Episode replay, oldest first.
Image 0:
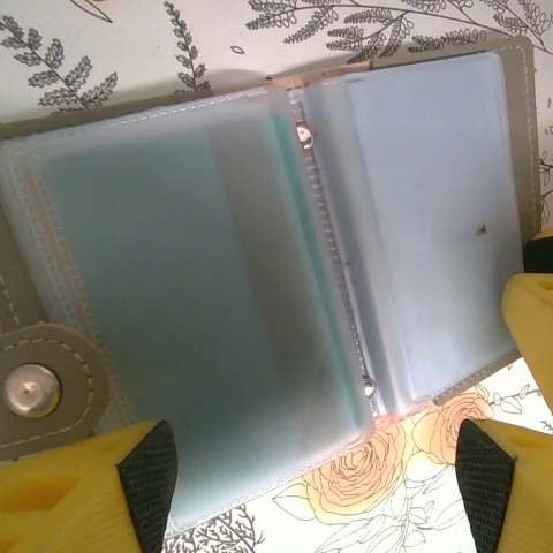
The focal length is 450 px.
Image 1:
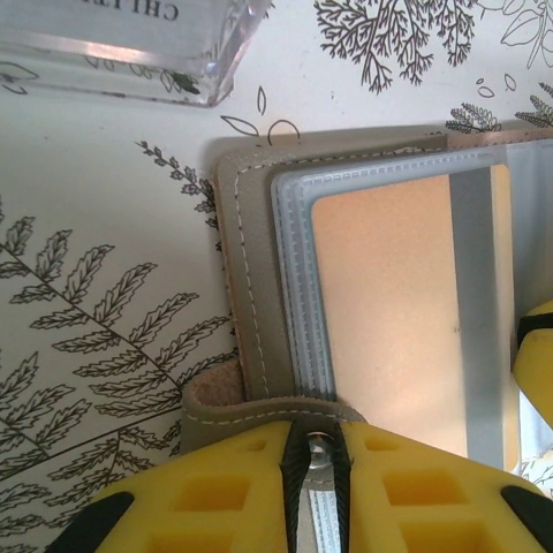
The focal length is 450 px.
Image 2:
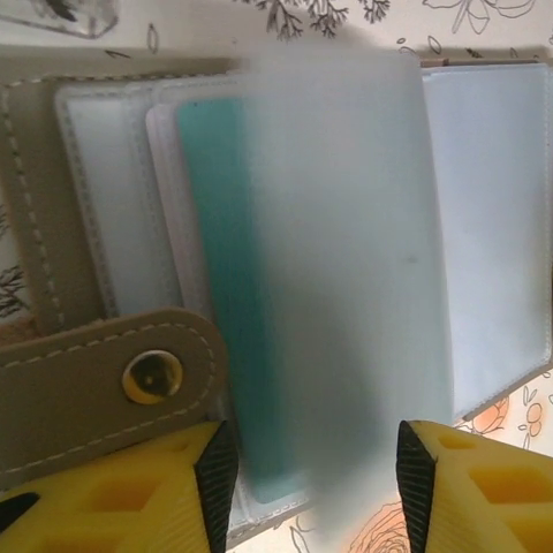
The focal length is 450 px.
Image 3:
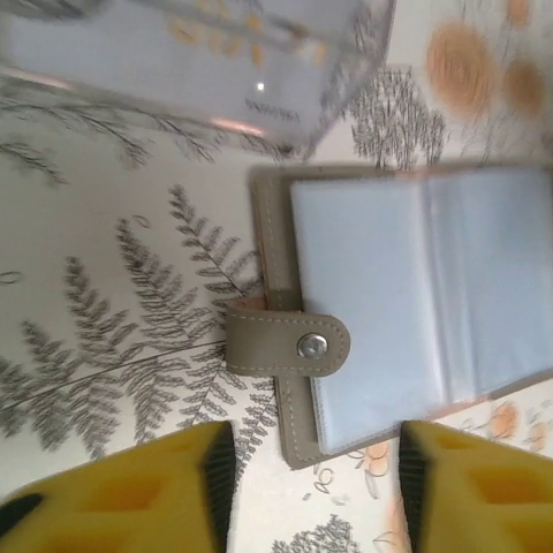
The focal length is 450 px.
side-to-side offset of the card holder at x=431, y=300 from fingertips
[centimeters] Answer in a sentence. Measured left/right from the fingertips, the card holder at x=431, y=300 sits 4.7 centimetres to the right.
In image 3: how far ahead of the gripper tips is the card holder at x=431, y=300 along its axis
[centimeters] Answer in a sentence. Ignoring sideways offset, the card holder at x=431, y=300 is ahead of the fingertips along the tool axis by 8.7 centimetres.
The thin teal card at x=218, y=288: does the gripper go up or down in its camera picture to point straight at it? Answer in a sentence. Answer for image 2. To line up on the thin teal card at x=218, y=288, the camera view shows the gripper should go up.
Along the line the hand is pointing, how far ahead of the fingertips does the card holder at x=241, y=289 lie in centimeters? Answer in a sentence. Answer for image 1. In the gripper's forward direction, the gap from the tips to the card holder at x=241, y=289 measures 0.8 centimetres.
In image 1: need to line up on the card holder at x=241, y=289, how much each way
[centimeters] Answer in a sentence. To line the gripper up with the card holder at x=241, y=289, it should move 1.5 centimetres to the left and 3.1 centimetres up.
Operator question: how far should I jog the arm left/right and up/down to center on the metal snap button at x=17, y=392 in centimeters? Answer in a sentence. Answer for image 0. To face the metal snap button at x=17, y=392 head-on, the hand should translate 5.7 centimetres to the left and 1.5 centimetres up.
